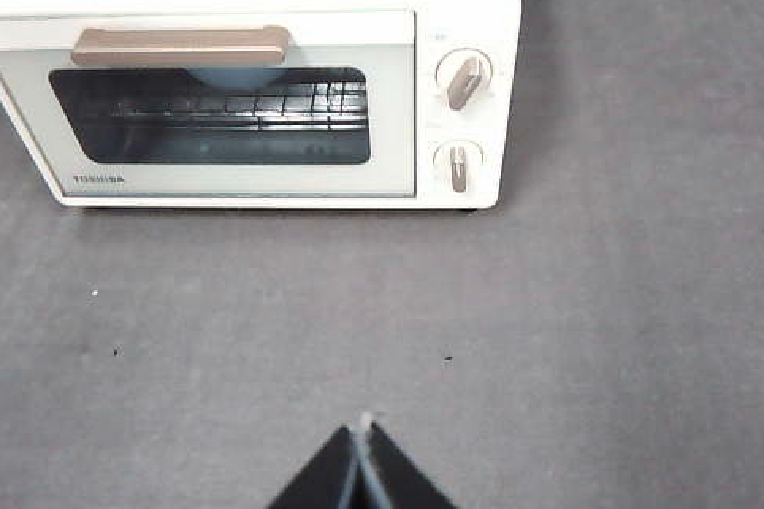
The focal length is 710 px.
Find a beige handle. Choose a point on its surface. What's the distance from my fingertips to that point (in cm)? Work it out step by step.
Where the fingertips would meet: pixel (363, 441), depth ≈ 13.4 cm
Beige handle: pixel (149, 48), depth ≈ 43.9 cm
Ahead = object depth − fingertip depth = 43.9 − 13.4 = 30.5 cm
Right of the fingertips ≈ -13.1 cm
Down from the fingertips ≈ -18.2 cm
Distance = √(ahead² + right² + down²) = √(30.5² + (-13.1)² + (-18.2)²) = 37.9 cm
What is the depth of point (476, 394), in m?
0.50
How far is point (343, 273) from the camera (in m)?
0.57
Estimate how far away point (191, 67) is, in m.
0.48
